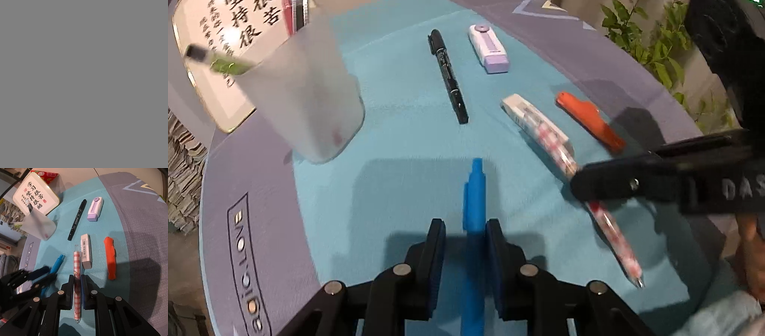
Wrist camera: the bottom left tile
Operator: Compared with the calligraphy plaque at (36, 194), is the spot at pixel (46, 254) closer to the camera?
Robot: yes
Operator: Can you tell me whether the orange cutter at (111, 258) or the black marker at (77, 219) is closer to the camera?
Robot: the orange cutter
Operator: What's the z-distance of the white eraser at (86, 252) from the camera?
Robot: roughly 13.4 cm
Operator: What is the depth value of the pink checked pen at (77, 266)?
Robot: roughly 12.4 cm
